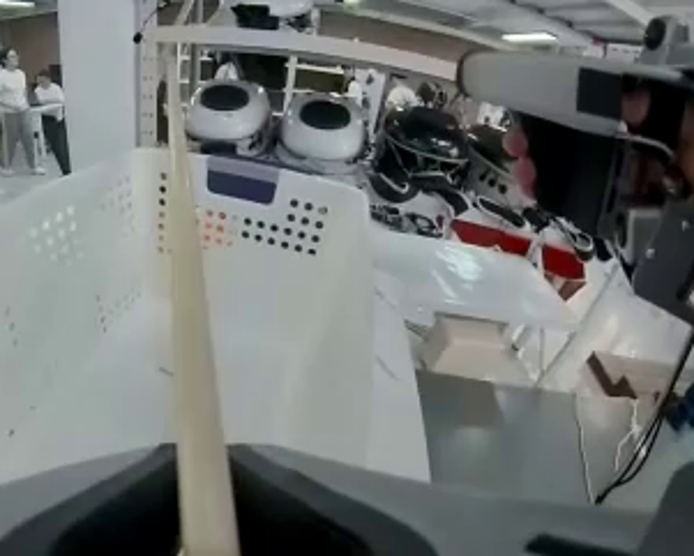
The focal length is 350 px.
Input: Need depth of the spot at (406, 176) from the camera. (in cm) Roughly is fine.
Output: 122 centimeters
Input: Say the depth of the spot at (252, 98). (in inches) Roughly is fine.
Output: 44 inches
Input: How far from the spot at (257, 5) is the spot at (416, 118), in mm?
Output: 627 millimeters
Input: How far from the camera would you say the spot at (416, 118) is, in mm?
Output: 1199 millimeters
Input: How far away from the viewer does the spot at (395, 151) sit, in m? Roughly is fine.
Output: 1.25 meters
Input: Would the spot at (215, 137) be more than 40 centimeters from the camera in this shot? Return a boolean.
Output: true
